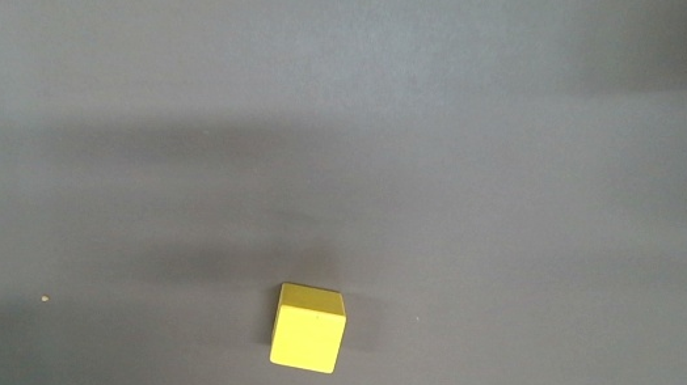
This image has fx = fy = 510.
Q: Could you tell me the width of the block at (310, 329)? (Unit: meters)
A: 0.052 m
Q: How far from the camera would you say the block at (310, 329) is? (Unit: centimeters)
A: 37.8 cm
